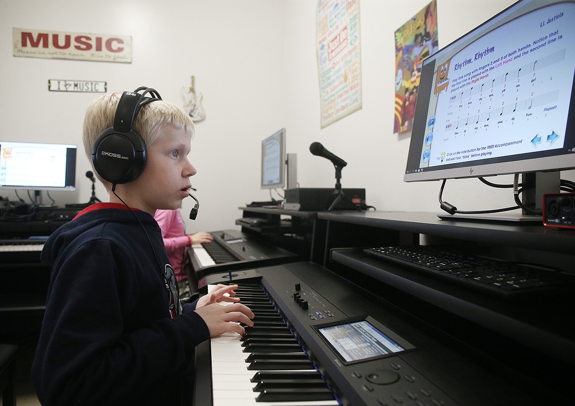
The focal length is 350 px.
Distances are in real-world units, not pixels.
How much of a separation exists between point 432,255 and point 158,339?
0.55m

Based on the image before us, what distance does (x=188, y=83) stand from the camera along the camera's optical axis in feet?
9.43

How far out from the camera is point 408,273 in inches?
24.8

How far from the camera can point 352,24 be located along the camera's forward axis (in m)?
1.81

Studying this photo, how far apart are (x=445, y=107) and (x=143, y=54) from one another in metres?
2.69

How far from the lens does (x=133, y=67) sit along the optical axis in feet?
9.14

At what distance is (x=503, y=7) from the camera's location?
36.9 inches

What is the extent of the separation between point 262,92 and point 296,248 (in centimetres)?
184

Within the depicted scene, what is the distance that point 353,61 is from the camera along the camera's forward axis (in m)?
1.81

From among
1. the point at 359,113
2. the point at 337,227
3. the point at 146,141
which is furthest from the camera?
the point at 359,113

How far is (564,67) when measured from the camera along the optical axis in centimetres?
57

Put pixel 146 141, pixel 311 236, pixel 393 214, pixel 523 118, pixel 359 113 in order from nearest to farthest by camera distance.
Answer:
pixel 523 118, pixel 146 141, pixel 393 214, pixel 311 236, pixel 359 113

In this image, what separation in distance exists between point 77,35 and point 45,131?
80cm

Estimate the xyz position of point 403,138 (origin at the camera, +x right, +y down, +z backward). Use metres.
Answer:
(0.47, -0.26, -1.41)

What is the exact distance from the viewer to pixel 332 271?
1133mm

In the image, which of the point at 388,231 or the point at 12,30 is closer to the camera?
the point at 388,231

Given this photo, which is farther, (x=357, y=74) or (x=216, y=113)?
(x=216, y=113)

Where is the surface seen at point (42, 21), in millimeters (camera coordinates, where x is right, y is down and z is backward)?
(-1877, -1388, -2652)

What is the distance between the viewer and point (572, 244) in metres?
0.39

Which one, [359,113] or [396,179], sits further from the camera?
[359,113]

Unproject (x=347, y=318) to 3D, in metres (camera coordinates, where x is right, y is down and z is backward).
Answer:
(0.12, 0.23, -0.69)

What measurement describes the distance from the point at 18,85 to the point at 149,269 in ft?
9.13

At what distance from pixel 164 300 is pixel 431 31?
123 centimetres
